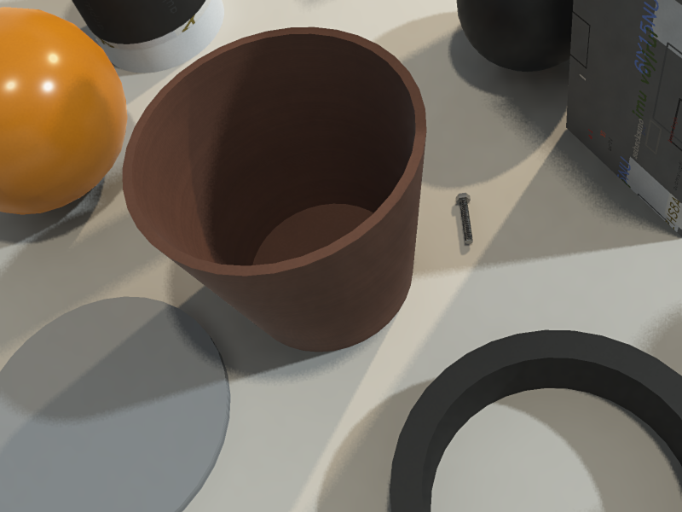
Depth estimate for the cup @ column 287, row 181, please.

Approximately 0.292 meters.

Which sits closer to the camera, the surface at column 615, row 423 or the bolt @ column 465, row 217, in this frame?

The surface at column 615, row 423.

How far does the surface at column 667, row 233 lie from the point of view of this shot?

Approximately 0.272 meters.

The cup @ column 287, row 181 from the bolt @ column 465, row 217, distance?

Approximately 0.067 meters.

How far does the surface at column 239, row 476 lie from the point of view of this shot?

Approximately 0.258 meters.

what is distance between the surface at column 36, row 337 and the surface at column 456, row 129

Approximately 0.181 meters.

Report the depth value at the surface at column 456, row 129.

Approximately 0.314 meters.

Tell me the distance between the surface at column 239, row 476 and the surface at column 194, row 250.

Approximately 0.075 meters.

